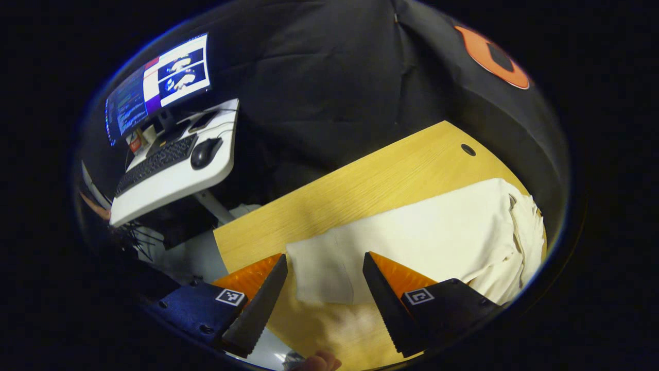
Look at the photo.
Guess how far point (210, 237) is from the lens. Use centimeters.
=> 107.1 cm
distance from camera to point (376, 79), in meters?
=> 0.470 m
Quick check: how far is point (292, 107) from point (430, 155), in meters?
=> 0.571 m
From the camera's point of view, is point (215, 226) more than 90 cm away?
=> Yes
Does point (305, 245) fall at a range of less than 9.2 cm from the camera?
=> No
